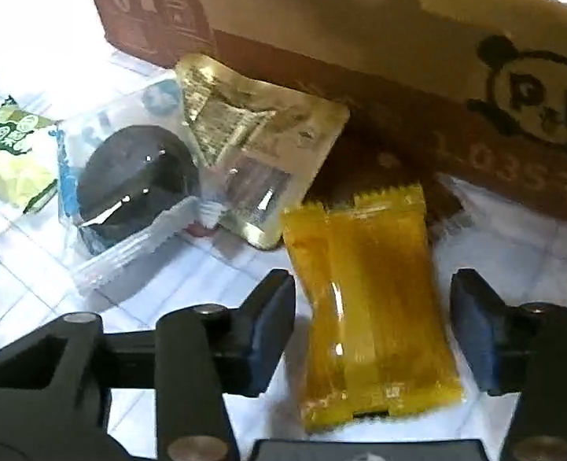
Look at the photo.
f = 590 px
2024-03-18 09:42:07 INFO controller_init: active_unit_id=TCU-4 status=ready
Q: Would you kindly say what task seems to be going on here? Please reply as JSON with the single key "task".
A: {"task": "picking up a small wrapped packet"}
Q: depth of the gold pack at (255,131)
Report lengths in centimeters. Reply in plain English.
A: That's 21.7 centimeters.
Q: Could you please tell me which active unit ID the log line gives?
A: TCU-4
Q: The box at (451,13) from the orange snack pack at (369,312), distance? Report lengths in centimeters. Reply in plain English.
A: About 8.1 centimeters, straight-line.
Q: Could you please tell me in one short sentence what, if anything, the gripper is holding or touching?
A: The black gripper fingers are on either side of a shiny amber-yellow packet, though it isn't clear whether they are touching it yet.
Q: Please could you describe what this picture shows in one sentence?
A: A black gripper is positioned around a shiny amber-yellow packet on a white surface with faint grid lines, with a gold packet, a clear wrapper holding a dark round item, and a brown printed box behind it.
Q: Please tell me the depth of the orange snack pack at (369,312) as seen from the camera. Report lengths in centimeters. Reply in plain English.
A: It's about 14.7 centimeters away.
